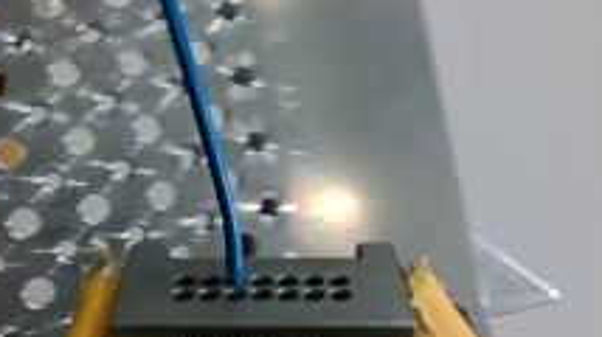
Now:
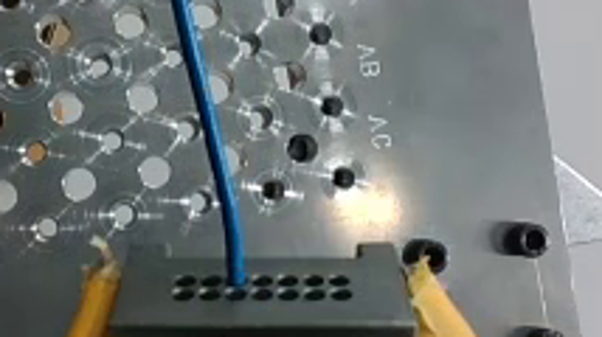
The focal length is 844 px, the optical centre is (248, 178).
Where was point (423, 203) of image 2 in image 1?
hidden
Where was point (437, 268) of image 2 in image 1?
out of view
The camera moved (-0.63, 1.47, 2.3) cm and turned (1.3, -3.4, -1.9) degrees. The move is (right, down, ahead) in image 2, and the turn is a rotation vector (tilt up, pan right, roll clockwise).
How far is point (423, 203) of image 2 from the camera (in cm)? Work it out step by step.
Match in image 1: hidden, so can't triangulate
Depth ≈ 23.6 cm
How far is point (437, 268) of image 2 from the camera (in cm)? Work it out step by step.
Match in image 1: out of view, so can't triangulate
Depth ≈ 23.4 cm
